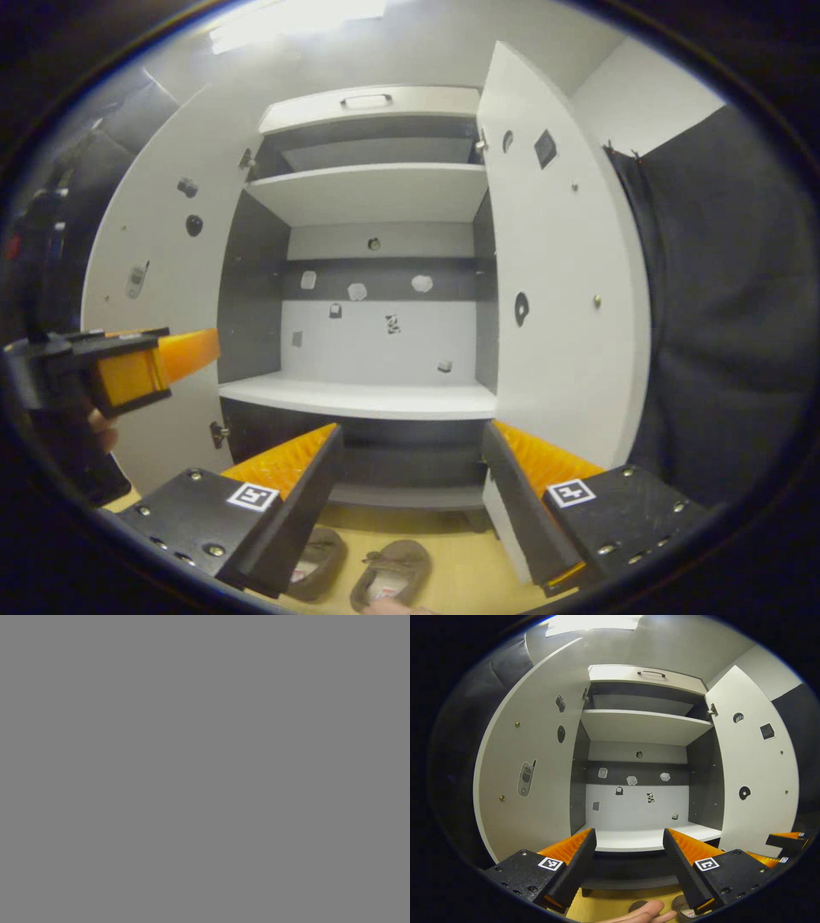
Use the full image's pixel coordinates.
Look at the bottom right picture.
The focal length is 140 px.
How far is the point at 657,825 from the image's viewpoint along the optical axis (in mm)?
550

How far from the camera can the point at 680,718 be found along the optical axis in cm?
39.4

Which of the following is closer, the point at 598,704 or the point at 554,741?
the point at 554,741

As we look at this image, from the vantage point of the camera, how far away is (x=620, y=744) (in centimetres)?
62.3

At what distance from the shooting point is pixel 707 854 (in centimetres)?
6.7

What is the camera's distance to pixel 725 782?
309mm

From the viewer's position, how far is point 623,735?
56.4cm

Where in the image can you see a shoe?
(684, 908)

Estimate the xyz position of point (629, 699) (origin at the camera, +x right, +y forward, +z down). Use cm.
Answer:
(5.5, 51.9, -34.1)

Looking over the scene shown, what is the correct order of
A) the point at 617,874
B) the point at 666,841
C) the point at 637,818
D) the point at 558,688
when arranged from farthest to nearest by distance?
the point at 637,818, the point at 617,874, the point at 558,688, the point at 666,841

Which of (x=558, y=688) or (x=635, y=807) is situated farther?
(x=635, y=807)

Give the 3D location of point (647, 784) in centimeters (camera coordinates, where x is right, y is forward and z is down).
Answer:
(14.4, 58.7, 7.8)

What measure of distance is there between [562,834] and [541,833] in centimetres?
9.2

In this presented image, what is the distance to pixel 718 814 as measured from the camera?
33.1cm

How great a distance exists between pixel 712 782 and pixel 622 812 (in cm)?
39.3

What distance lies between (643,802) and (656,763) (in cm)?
21.0

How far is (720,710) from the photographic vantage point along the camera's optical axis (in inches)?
12.33

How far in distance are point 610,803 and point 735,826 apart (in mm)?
488
